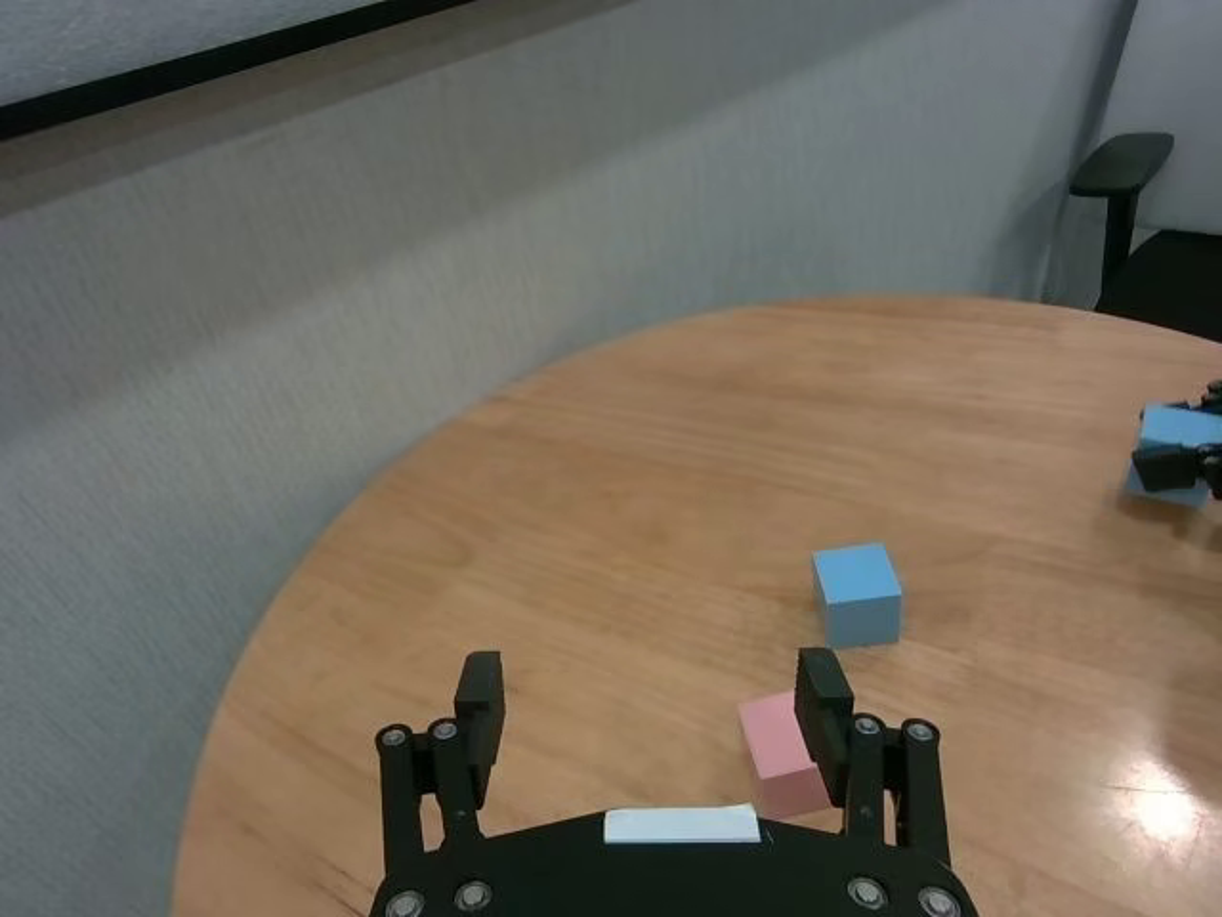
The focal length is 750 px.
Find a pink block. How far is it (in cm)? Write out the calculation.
Location: (779, 753)
Edges: (768, 695), (795, 814)
Span in the image = sqrt((795 - 768)^2 + (814 - 695)^2) = 122 px
Actual span: about 4.1 cm
Depth = focal length * actual span / span in the image = 750 * 4.1 / 122 = 25.2 cm
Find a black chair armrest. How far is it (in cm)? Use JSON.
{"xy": [1121, 163], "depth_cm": 100.8}
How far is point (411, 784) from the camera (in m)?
0.137
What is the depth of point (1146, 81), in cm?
105.0
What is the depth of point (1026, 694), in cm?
28.3
